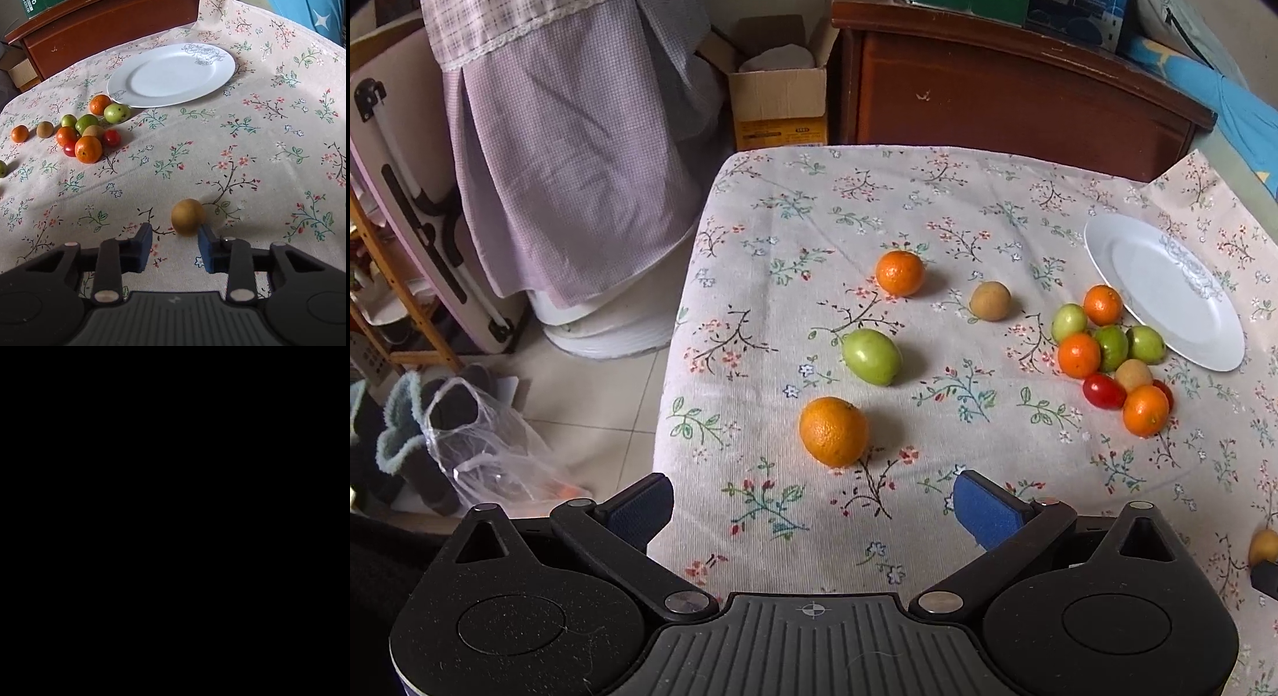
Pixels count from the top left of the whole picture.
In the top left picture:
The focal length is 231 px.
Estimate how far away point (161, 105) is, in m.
0.28
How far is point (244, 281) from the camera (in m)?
0.06
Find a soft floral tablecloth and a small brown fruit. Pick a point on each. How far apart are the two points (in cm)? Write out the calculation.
Soft floral tablecloth: at (285, 158), depth ≈ 20.8 cm
Small brown fruit: at (188, 216), depth ≈ 17.4 cm
Gap across the image ≈ 11.0 cm
Depth gap = 20.8 - 17.4 = 3.4 cm
Straight-line distance = sqrt(gap across the image^2 + depth gap^2) = sqrt(11.0^2 + 3.4^2) = 11.5 cm
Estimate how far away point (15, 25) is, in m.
0.61
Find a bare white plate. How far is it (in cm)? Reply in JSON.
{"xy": [171, 75], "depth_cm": 34.3}
